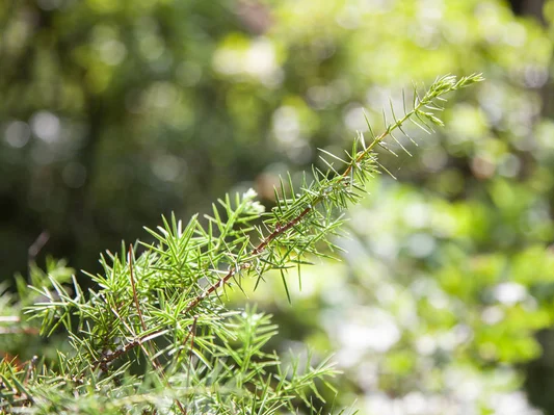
**I want to know how far the surface at (302, 225) is from the camera.
[A] 85.9 cm [B] 30.1 cm [C] 145.1 cm [D] 50.8 cm**
B

**How far is the conifer sprig located at (335, 188) from the surface at (200, 263)?
[A] 22.1 cm [B] 2.7 cm [C] 5.5 cm [D] 11.0 cm**
C

**Is the gap between the camera and the surface at (247, 333) smaller than 20 cm?
[A] Yes [B] No**
B

**Depth reading at the conifer sprig located at (335, 188)?
[A] 18.5 cm [B] 29.6 cm**
B

**What's the range from the camera to the surface at (200, 263)?
[A] 44.6 cm [B] 21.0 cm [C] 65.0 cm [D] 30.6 cm**
D

**What's the camera's distance to the surface at (281, 255)?
[A] 30.7 cm [B] 50.1 cm**
A

**Between the surface at (247, 333) and the surface at (281, 255), what's the distance?
[A] 2.0 cm [B] 3.0 cm**
B

